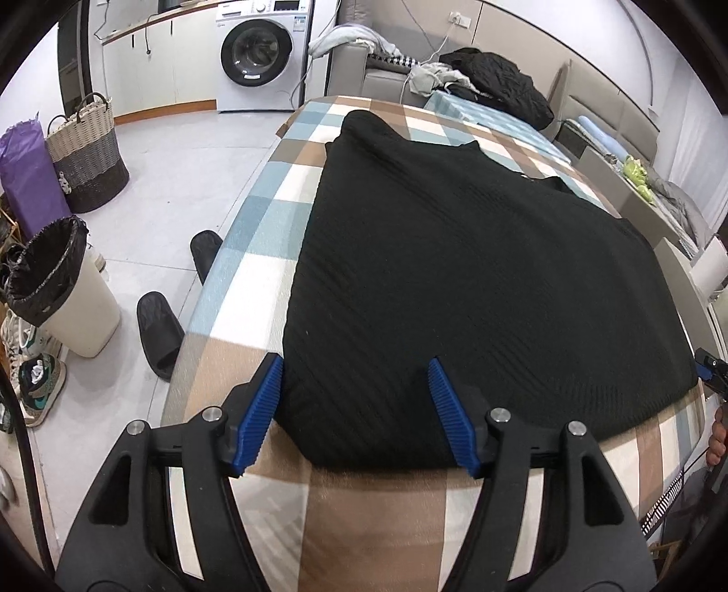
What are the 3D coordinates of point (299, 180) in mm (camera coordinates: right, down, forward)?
(-58, -114, 272)

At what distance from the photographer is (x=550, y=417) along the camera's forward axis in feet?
0.441

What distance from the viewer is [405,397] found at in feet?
0.438

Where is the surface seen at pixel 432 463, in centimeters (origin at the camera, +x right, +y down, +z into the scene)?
(3.9, 8.8, 12.0)

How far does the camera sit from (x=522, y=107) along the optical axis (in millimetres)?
1295

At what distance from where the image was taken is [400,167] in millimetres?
258

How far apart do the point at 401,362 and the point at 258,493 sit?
0.103m

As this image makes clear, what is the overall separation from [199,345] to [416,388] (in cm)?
12.8

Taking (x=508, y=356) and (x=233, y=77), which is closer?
(x=508, y=356)

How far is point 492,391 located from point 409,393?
53 mm

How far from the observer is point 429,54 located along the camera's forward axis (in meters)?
1.515

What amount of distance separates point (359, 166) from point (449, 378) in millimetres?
220

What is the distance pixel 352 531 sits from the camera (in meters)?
0.102

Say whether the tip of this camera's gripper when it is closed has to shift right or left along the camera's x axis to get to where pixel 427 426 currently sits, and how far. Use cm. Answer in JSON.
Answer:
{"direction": "right", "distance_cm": 3.6}

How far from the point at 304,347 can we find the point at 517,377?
13.1 centimetres

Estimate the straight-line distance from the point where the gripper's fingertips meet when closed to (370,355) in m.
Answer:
0.016

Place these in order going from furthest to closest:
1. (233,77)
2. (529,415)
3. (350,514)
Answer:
(233,77), (529,415), (350,514)

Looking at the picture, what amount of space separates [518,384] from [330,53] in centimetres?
189.7

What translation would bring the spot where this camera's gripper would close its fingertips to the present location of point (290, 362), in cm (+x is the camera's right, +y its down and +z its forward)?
(-3.2, 0.1, 0.4)

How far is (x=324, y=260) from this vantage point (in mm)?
177

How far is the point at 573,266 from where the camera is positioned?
0.231 meters

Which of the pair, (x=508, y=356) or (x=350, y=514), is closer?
(x=350, y=514)

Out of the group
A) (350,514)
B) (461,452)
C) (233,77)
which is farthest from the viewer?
(233,77)

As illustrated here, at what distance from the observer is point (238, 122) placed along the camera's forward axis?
1.603 m

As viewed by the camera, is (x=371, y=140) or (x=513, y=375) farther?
(x=371, y=140)

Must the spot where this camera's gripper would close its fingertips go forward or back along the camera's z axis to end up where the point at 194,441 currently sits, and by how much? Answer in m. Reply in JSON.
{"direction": "back", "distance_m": 0.070}

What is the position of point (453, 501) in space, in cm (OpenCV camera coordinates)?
(5.4, 11.6, 11.6)
